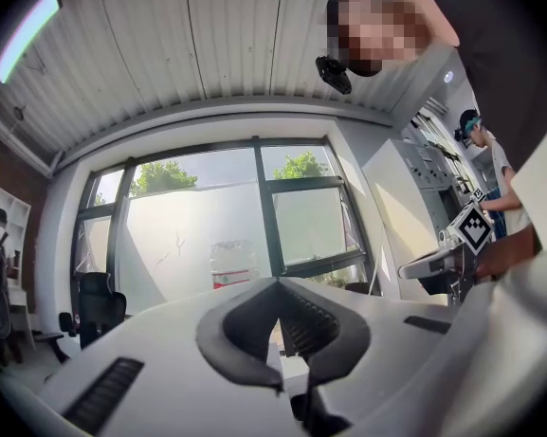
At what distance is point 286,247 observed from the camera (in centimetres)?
125.1

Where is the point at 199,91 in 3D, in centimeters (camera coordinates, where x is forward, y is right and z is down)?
(108.7, -79.5, -133.3)

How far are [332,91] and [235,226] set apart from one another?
1959 mm

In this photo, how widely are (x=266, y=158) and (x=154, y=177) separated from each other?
1.341m

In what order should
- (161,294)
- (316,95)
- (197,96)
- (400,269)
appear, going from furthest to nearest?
(316,95)
(197,96)
(161,294)
(400,269)

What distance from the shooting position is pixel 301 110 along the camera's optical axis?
1.357 m

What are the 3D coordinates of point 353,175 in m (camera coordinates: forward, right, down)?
(1.342, 0.838, -0.442)

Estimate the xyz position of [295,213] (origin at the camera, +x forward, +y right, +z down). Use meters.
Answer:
(1.358, 0.209, -0.045)

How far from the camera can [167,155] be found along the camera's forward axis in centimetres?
141.5

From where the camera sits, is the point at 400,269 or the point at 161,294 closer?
the point at 400,269

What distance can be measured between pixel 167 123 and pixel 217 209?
1.157 m

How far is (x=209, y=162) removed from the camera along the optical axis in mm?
1462

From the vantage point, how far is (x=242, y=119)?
4.183 feet

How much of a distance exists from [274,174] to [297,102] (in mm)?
872

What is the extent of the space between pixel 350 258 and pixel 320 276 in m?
0.334

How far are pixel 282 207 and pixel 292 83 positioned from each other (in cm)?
139.0

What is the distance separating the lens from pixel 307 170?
1.547 m

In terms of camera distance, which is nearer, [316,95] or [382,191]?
[382,191]

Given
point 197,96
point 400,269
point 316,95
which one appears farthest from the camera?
point 316,95

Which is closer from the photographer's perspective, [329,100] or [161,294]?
[161,294]

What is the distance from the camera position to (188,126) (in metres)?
1.192

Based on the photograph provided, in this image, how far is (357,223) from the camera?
1327 millimetres

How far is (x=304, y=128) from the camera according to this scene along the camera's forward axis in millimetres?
1502
